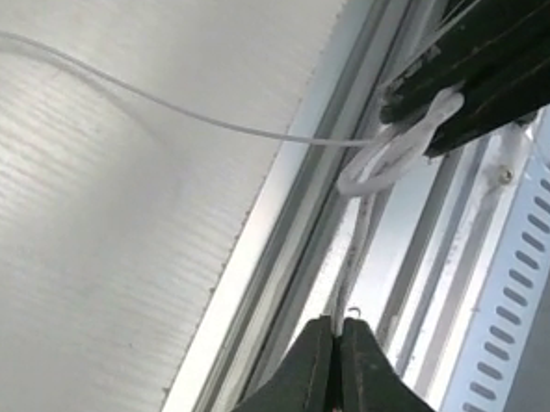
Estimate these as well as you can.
[request] Find which of point 504,208 and point 58,171 lies farther from the camera.
[reply] Point 504,208.
[request] What's the range from the camera to point 145,186? Report lengths in millimetres.
[reply] Looks like 300 mm.
[request] Can you tell how far point 21,73 is from the camera? Report lengths in millimetres.
[reply] Point 21,73 sits about 285 mm away.
[request] Judging from the image, how far is point 21,73 from point 56,15? Report lengths in millimetres.
[reply] About 27 mm.
[request] Point 56,15: less than 120 mm from camera? Answer yes or no.
[reply] no
[request] Guess how far point 75,153 is from the lens. Report lengths in millimetres.
[reply] Maybe 290 mm.
[request] How far is point 222,106 from where the picture was taken? Report lengths in millimetres.
[reply] Its depth is about 317 mm.
[request] Can you measure point 58,171 to point 504,208? Report lengths in millimetres.
[reply] 220 mm
